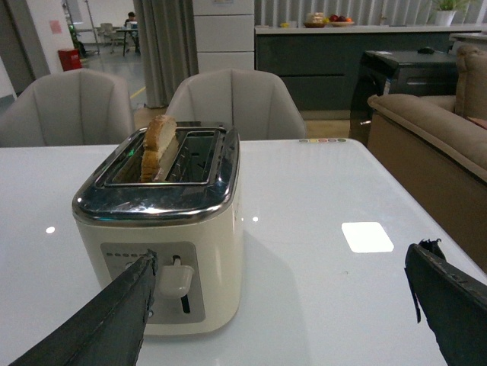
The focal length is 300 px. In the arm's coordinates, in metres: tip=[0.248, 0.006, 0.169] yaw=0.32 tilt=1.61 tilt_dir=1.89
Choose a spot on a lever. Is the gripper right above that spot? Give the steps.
Lever: at (176, 278)
Going straight down, the gripper lands: below the image
Gap right in the image ~ -0.069 m
Gap up in the image ~ 0.110 m
Image right, in the arm's axes = (cos(yaw), sin(yaw)) = (cos(0.32), sin(0.32)) = (0.949, 0.315)
Image up, in the arm's axes = (-sin(yaw), cos(yaw)) = (-0.315, 0.949)
Move = gap right * image right + gap up * image up = -0.069 * (0.949, 0.315) + 0.110 * (-0.315, 0.949) = (-0.100, 0.083) m
New position = tip + move = (0.248, 0.006) + (-0.100, 0.083) = (0.148, 0.089) m
Length of the move = sqrt((-0.100)**2 + 0.083**2) = 0.130 m
Lined up (within 0.02 m)? 0.130 >= 0.02, so no
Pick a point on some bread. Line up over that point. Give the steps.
Bread: at (157, 146)
Going straight down, the gripper lands: below the image
Gap right in the image ~ -0.105 m
Gap up in the image ~ 0.232 m
Image right, in the arm's axes = (cos(yaw), sin(yaw)) = (cos(0.32), sin(0.32)) = (0.949, 0.315)
Image up, in the arm's axes = (-sin(yaw), cos(yaw)) = (-0.315, 0.949)
Move = gap right * image right + gap up * image up = -0.105 * (0.949, 0.315) + 0.232 * (-0.315, 0.949) = (-0.173, 0.187) m
New position = tip + move = (0.248, 0.006) + (-0.173, 0.187) = (0.075, 0.193) m
Length of the move = sqrt((-0.173)**2 + 0.187**2) = 0.255 m
Lined up already (within 0.02 m)? 0.255 >= 0.02, so no
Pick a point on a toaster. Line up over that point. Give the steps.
Toaster: at (163, 229)
Going straight down, the gripper lands: below the image
Gap right in the image ~ -0.079 m
Gap up in the image ~ 0.128 m
Image right, in the arm's axes = (cos(yaw), sin(yaw)) = (cos(0.32), sin(0.32)) = (0.949, 0.315)
Image up, in the arm's axes = (-sin(yaw), cos(yaw)) = (-0.315, 0.949)
Move = gap right * image right + gap up * image up = -0.079 * (0.949, 0.315) + 0.128 * (-0.315, 0.949) = (-0.115, 0.097) m
New position = tip + move = (0.248, 0.006) + (-0.115, 0.097) = (0.133, 0.103) m
Length of the move = sqrt((-0.115)**2 + 0.097**2) = 0.150 m
Lined up already (within 0.02 m)? 0.150 >= 0.02, so no
